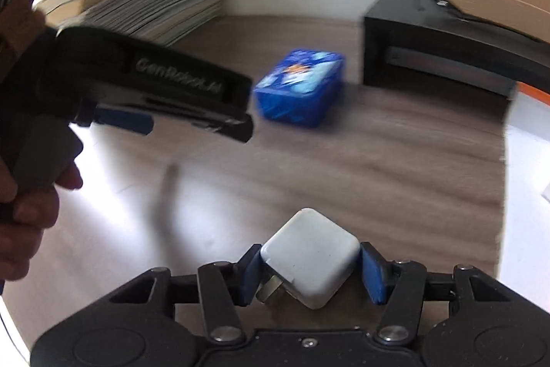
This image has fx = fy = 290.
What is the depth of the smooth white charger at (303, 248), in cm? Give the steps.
Physical size ≈ 3.8 cm
Endpoints: (280, 229), (343, 282)
Apparent size = √((343 - 280)² + (282 - 229)²) = 82 px
Distance from the camera = focal length × physical size / apparent size = 290 × 3.8 / 82 = 13.4 cm
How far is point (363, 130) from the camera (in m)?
0.239
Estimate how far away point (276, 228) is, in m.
0.182
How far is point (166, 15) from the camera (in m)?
0.371
